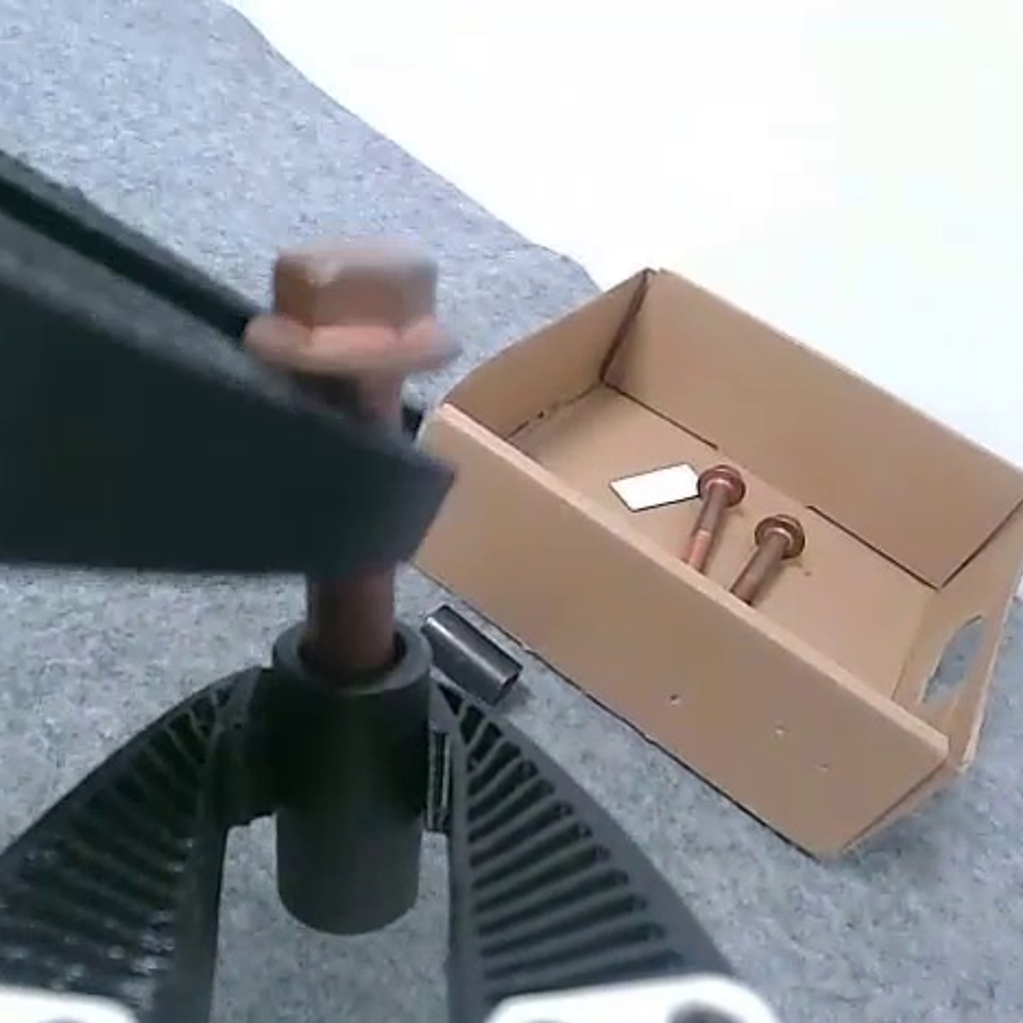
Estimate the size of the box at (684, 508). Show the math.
Actual span: about 19.8 cm
Endpoints: (476, 369), (984, 708)
Span in the image = sqrt((984 - 476)^2 + (708 - 369)^2) = 611 px
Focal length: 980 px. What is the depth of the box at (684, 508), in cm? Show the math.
Depth = focal length * actual span / span in the image = 980 * 19.8 / 611 = 31.8 cm
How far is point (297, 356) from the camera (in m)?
0.10
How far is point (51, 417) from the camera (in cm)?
6.7
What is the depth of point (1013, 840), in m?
0.35
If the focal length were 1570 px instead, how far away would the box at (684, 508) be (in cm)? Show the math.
Depth = focal length * actual span / span in the image = 1570 * 19.8 / 611 = 50.9 cm
